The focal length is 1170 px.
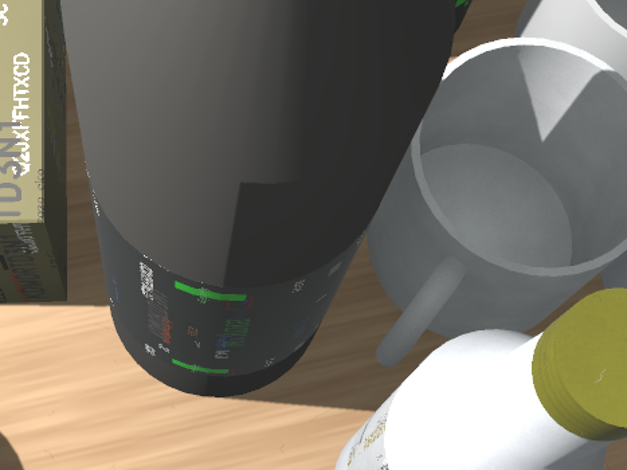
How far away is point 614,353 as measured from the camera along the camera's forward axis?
246mm

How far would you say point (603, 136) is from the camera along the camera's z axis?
454 mm

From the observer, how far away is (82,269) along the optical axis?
476mm

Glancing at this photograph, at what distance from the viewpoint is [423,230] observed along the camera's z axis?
417mm

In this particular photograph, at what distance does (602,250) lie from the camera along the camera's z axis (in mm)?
451

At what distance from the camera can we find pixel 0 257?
412 mm

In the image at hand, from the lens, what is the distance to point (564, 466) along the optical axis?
291 mm

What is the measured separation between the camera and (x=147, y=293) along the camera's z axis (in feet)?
1.161
